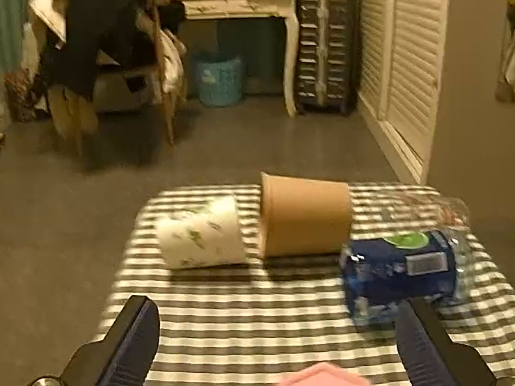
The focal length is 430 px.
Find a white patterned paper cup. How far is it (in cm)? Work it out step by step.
Location: (200, 233)
Endpoints: (158, 244), (241, 229)
Size in pixels = sqrt((241 - 158)^2 + (244 - 229)^2) = 84 px
Physical size: about 8.2 cm
Depth = focal length * physical size / size in pixels = 430 * 8.2 / 84 = 42.0 cm
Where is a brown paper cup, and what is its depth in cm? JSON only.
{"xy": [304, 215], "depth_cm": 40.9}
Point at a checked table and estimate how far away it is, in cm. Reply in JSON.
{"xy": [222, 343], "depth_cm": 34.0}
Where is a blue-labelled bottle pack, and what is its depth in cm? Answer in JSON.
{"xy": [399, 277], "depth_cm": 33.6}
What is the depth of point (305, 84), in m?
2.383
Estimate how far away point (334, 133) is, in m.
2.220
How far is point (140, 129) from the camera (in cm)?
225.9
